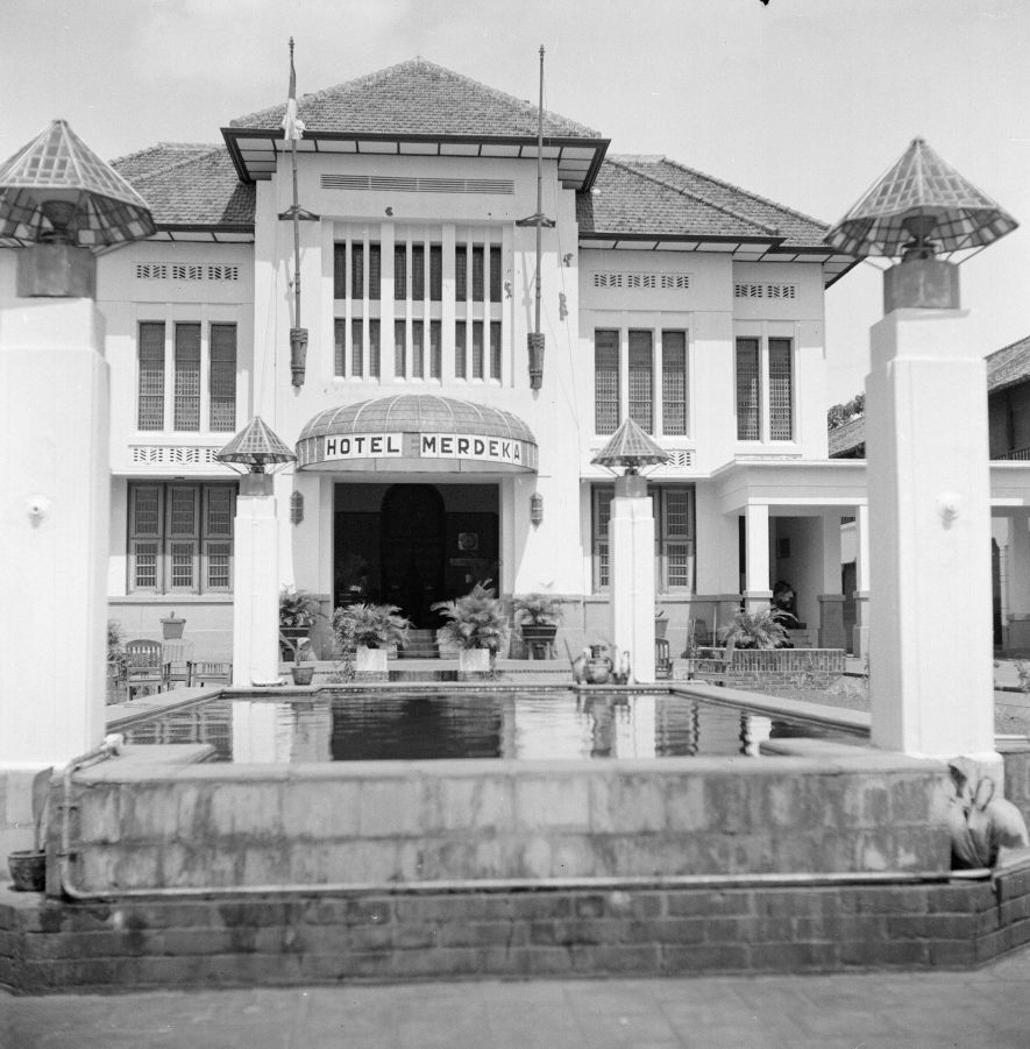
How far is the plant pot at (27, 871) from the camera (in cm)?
691.8
